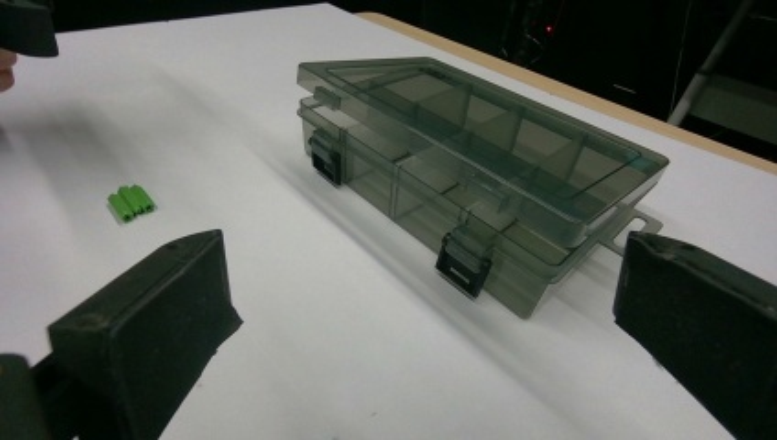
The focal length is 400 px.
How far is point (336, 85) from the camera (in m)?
0.24
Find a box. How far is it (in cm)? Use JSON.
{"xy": [508, 184], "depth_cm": 17.0}
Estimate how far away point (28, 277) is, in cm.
19.4
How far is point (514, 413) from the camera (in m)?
0.16
